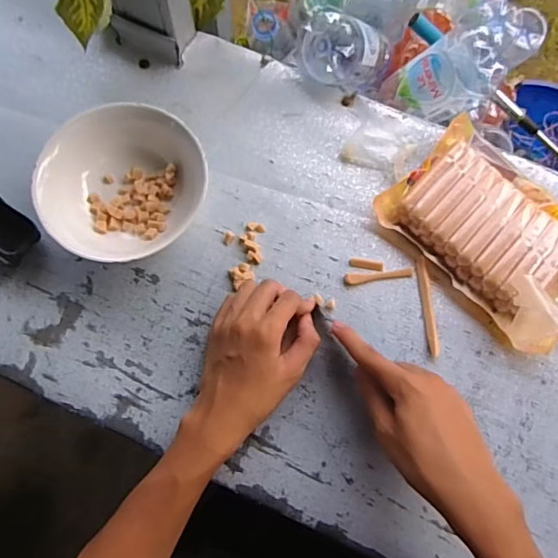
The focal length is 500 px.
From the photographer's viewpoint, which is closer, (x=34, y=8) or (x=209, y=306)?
(x=209, y=306)

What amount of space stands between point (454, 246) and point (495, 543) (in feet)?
0.81

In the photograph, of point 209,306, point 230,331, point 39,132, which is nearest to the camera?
point 230,331

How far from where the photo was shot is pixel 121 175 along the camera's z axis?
1.662 ft

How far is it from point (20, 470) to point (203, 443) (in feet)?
3.04

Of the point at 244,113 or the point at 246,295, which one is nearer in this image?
the point at 246,295

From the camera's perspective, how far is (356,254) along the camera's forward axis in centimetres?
48.7

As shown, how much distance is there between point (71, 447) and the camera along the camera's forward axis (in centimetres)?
113.2

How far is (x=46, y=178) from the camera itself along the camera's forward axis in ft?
1.51

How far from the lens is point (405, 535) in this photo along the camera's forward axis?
0.42m

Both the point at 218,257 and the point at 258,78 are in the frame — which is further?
the point at 258,78

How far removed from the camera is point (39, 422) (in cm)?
113.3

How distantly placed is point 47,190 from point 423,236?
359mm

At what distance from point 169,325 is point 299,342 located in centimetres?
12.8

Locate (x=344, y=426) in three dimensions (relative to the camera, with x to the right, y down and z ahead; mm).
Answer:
(59, 133, 446)

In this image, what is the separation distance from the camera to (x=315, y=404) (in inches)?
17.74

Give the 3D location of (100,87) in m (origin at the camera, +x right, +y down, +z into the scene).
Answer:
(-0.195, -0.209, 0.540)

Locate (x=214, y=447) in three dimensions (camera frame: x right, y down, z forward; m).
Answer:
(-0.052, 0.136, 0.400)

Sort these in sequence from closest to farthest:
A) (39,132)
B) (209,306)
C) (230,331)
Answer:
1. (230,331)
2. (209,306)
3. (39,132)

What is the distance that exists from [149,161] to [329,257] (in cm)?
20.5

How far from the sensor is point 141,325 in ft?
1.54

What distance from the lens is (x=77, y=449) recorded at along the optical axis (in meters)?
1.13

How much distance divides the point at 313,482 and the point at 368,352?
12.7 cm
